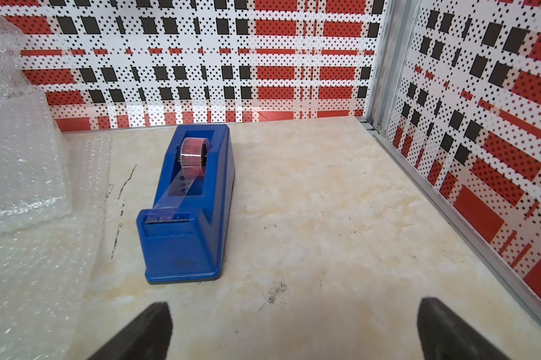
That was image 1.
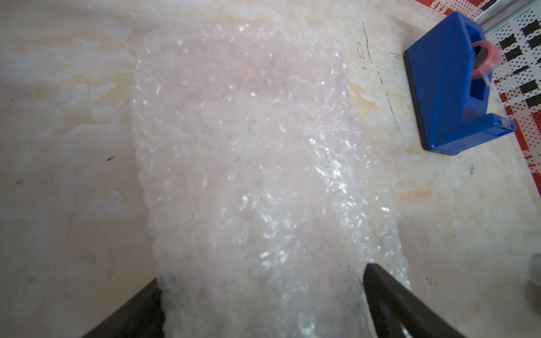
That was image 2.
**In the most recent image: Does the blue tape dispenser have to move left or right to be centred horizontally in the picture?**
left

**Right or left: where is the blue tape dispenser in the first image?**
left

